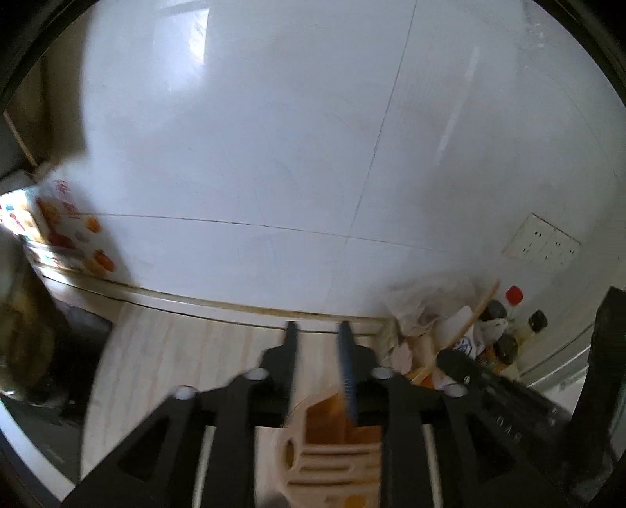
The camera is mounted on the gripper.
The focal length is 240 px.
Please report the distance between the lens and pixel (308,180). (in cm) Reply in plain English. The camera is 23.2cm from pixel (308,180).
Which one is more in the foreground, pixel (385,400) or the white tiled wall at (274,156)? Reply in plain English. That would be pixel (385,400).
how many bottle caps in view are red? Just one cap is red.
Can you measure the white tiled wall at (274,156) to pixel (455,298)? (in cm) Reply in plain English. My estimate is 33.8cm.
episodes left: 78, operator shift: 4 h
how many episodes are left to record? There are 78 episodes left.
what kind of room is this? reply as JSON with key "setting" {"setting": "kitchen"}
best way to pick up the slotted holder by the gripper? Grip the rim gently, keep it upright.
